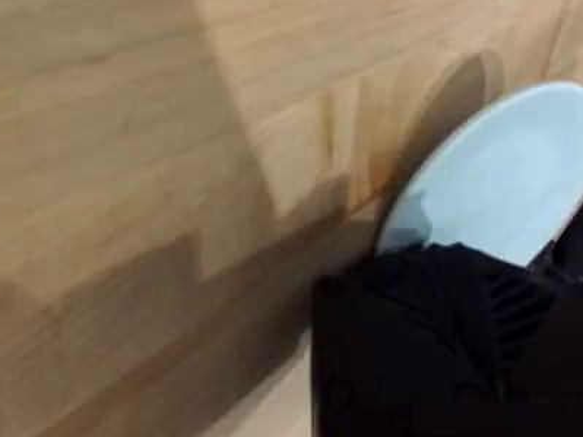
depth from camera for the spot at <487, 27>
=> About 187 mm.
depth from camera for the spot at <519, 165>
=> About 203 mm.
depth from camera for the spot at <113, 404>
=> About 110 mm.
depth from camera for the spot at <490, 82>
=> About 217 mm.
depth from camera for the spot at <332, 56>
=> About 119 mm.
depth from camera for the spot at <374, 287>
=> About 164 mm.
